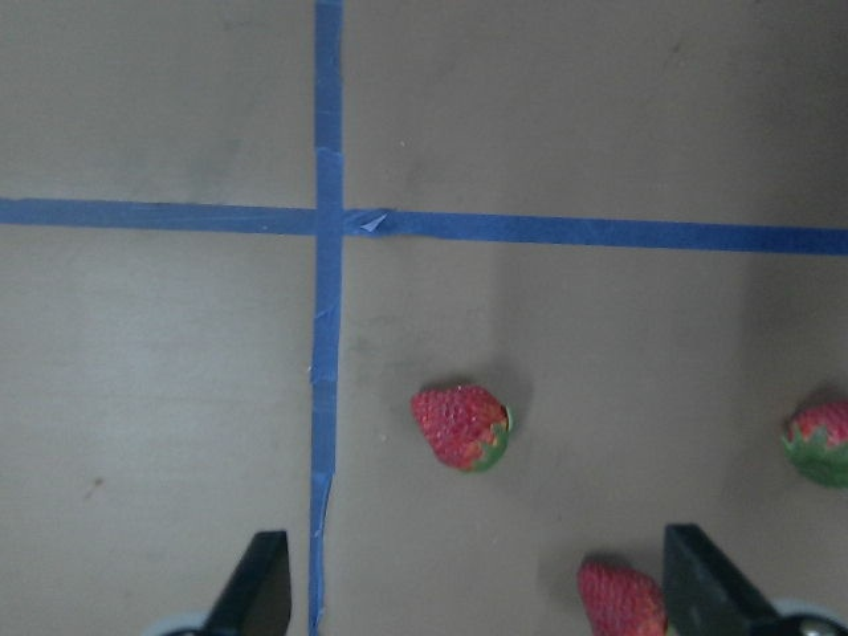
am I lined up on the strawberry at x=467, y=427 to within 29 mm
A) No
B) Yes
B) Yes
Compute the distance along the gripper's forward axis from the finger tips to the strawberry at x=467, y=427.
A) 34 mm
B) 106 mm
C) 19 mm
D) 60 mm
D) 60 mm
